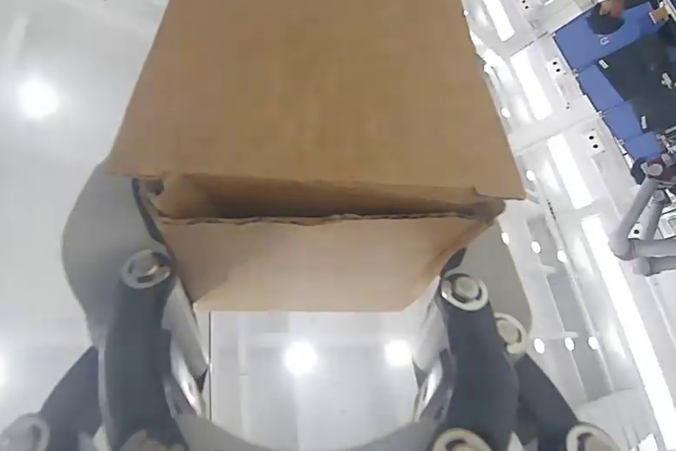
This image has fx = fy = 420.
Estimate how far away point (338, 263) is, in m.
0.106
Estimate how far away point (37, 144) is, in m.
4.307
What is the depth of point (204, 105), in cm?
8.7
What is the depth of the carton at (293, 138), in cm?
8.5
